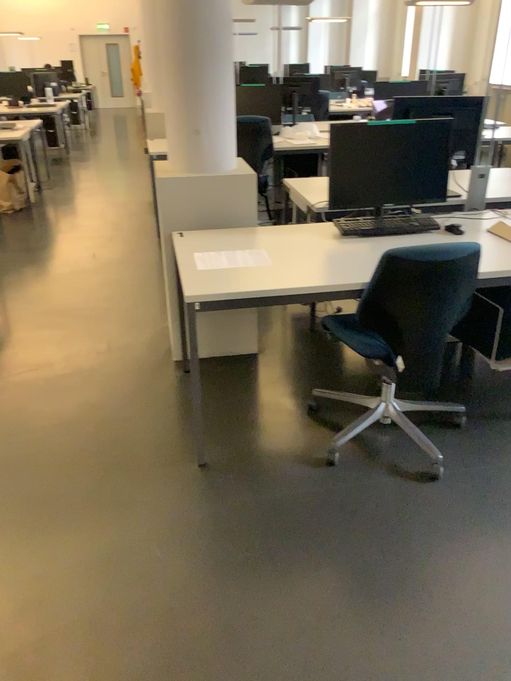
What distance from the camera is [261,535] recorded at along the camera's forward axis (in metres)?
1.91

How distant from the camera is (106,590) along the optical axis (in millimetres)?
1718

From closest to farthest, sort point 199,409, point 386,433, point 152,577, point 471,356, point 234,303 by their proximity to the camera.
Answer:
point 152,577 < point 234,303 < point 386,433 < point 199,409 < point 471,356

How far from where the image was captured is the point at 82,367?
9.75ft

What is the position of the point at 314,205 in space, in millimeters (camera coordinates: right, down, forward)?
(351, -754, 3338)

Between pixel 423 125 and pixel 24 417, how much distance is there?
7.30 ft

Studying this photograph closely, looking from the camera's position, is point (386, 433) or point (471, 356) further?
point (471, 356)

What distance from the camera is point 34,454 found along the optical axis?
231 cm

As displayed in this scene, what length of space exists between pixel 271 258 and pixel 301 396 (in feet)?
2.46

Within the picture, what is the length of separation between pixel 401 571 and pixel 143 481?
3.22ft

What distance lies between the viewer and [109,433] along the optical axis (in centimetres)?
244

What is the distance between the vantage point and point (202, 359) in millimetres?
2959

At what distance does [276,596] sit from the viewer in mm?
1695

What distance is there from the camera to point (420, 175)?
2543mm

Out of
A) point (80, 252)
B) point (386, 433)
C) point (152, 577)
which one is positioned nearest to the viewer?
point (152, 577)

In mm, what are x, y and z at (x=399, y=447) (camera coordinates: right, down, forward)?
(596, 469, 2338)

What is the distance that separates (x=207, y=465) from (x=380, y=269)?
101cm

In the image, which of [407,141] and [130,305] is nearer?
[407,141]

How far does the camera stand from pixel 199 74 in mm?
2520

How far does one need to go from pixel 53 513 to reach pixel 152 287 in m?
2.16

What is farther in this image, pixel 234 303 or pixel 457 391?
pixel 457 391

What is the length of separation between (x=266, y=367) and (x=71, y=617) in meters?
1.56

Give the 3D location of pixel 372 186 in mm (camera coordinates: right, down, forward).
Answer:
(523, -650, 2510)
